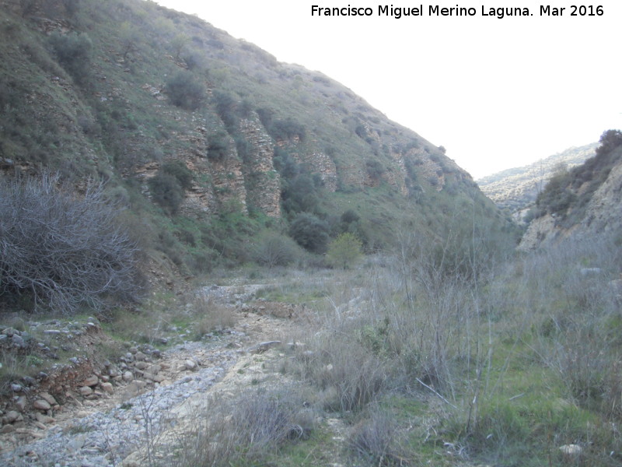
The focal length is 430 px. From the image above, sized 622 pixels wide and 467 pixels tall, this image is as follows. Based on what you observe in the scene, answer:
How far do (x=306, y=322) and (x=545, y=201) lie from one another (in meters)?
19.0

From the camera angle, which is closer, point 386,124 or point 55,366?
point 55,366

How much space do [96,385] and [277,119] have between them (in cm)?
3291

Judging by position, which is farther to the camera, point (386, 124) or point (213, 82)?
point (386, 124)

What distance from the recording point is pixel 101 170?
16266 millimetres

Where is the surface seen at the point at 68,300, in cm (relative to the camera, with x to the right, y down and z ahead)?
(-427, 117, 764)

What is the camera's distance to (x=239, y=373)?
19.2 ft

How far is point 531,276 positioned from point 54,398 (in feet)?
23.2

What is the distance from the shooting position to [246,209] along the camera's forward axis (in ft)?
86.7

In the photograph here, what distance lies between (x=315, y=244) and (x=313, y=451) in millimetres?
24466

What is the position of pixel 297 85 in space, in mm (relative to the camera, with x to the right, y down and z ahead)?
(-1586, -17261, 50625)

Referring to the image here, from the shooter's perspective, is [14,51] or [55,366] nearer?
[55,366]

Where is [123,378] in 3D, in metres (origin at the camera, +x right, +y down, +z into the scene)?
(-2.61, 2.01, 6.03)

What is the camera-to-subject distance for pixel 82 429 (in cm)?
421

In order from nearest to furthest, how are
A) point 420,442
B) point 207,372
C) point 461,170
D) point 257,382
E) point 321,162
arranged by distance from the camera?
point 420,442, point 257,382, point 207,372, point 321,162, point 461,170

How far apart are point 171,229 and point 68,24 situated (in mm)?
12519

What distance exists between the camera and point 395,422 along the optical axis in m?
3.61

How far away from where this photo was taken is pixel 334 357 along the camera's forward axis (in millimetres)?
4797

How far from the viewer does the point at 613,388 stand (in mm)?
3477

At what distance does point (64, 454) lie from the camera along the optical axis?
363cm

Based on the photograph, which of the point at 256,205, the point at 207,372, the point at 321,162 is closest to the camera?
the point at 207,372

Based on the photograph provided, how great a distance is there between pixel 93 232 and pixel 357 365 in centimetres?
662

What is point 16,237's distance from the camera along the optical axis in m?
7.40
